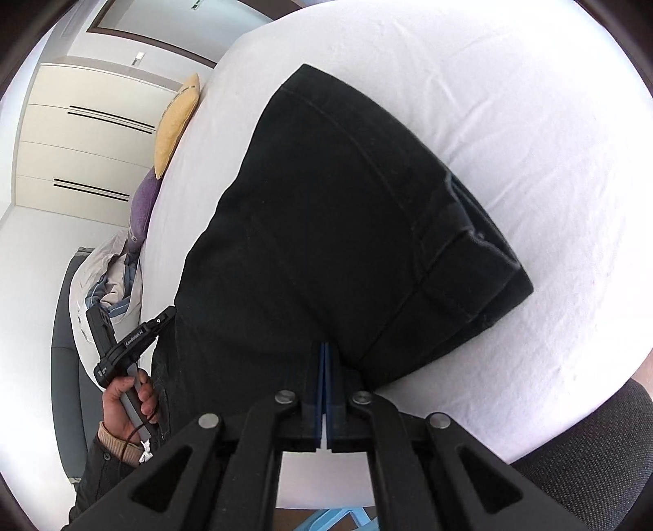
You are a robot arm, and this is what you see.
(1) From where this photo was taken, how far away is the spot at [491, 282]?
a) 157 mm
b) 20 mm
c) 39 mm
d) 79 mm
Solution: d) 79 mm
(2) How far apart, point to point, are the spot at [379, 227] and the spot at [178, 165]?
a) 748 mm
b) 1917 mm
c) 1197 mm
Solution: a) 748 mm
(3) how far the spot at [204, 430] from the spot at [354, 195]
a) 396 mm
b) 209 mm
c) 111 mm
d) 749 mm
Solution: c) 111 mm
